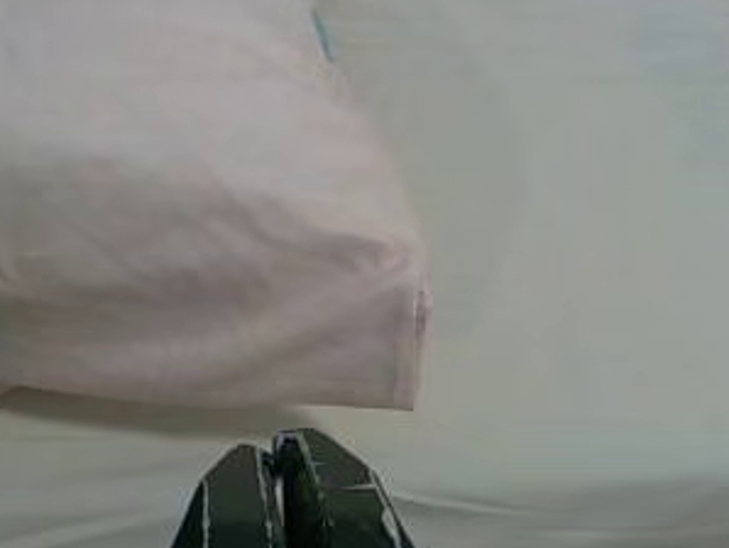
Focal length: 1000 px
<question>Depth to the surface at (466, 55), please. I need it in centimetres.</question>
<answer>51.8 centimetres</answer>
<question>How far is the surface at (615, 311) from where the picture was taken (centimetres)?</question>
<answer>45.1 centimetres</answer>
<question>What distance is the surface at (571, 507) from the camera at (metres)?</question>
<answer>0.424 metres</answer>
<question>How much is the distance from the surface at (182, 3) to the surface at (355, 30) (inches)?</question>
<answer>6.8 inches</answer>
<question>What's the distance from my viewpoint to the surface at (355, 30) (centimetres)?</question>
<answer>51.4 centimetres</answer>
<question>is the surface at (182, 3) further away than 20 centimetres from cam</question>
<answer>Yes</answer>
